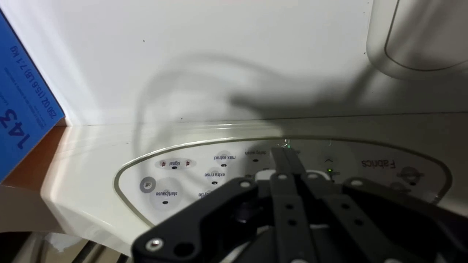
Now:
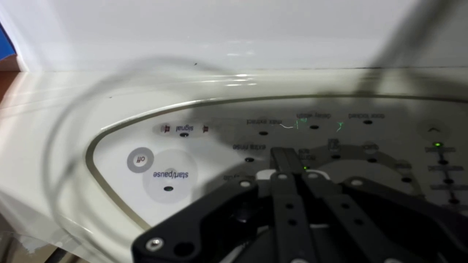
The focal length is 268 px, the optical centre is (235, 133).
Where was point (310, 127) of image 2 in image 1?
[252, 160]
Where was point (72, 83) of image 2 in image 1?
[101, 134]
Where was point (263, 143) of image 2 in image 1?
[223, 172]
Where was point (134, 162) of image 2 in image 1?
[144, 186]
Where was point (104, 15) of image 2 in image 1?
[122, 93]
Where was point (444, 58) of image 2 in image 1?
[340, 112]
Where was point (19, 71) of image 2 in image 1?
[66, 125]
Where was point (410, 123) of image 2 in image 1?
[314, 156]
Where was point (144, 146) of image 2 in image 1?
[149, 175]
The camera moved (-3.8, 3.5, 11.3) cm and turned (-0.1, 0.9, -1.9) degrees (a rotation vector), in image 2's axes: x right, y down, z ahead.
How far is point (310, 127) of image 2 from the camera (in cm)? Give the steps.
Same point in image 1: (252, 160)
Lens distortion: small
Corrected for the turn = (252, 160) rotated by (0.1, -0.9, 1.9) degrees = (247, 160)
Shift in x = 247 − 310 = -63 px
Pixels from centre = 247 − 235 = 12 px
Depth = (focal length × move right − pixels from centre × move ahead) / shift = (268 × (-3.8) − 12 × 11.3) / (-63) = (-1018.4 − 135.6) / (-63) = -1154 / (-63) = 18.3 cm
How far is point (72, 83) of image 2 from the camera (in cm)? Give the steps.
Same point in image 1: (101, 134)
Lens distortion: small
Corrected for the turn = (101, 134) rotated by (0.1, -0.9, 1.9) degrees = (96, 129)
Shift in y = 129 − 83 = 46 px
Pixels from centre = 129 − 133 = -4 px
Depth = (focal length × move down − pixels from centre × move ahead) / shift = (268 × 3.5 − (-4) × 11.3) / 46 = (938 − (-45.2)) / 46 = 983.2 / 46 = 21.4 cm
